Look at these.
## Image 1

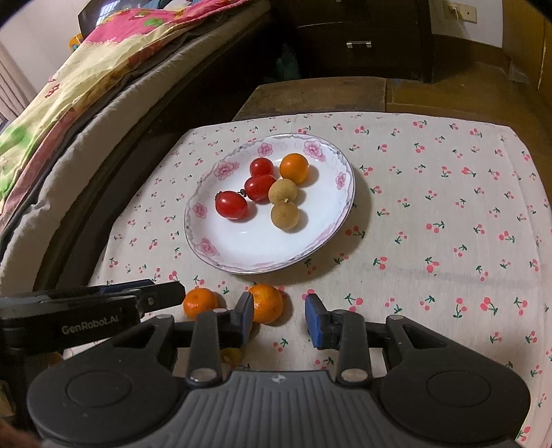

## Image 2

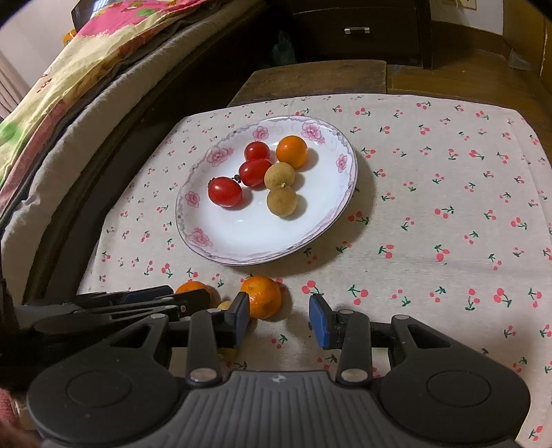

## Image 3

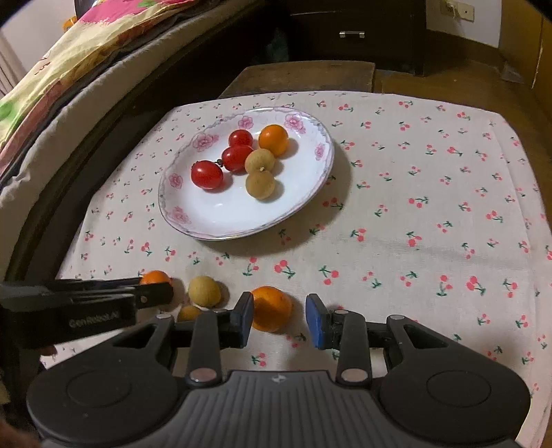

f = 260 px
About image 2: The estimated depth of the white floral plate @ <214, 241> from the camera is 9.4 inches.
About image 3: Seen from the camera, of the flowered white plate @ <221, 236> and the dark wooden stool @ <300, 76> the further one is the dark wooden stool.
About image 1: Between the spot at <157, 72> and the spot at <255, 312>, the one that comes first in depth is the spot at <255, 312>.
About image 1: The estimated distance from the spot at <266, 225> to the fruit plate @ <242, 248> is 1.4 inches.
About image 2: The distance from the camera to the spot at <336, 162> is 9.3 inches.
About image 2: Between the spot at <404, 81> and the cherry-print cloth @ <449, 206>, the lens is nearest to the cherry-print cloth @ <449, 206>.
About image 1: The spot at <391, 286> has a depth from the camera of 7.9 inches.
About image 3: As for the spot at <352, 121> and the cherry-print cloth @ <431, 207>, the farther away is the spot at <352, 121>.
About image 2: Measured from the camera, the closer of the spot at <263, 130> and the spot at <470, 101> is the spot at <263, 130>.
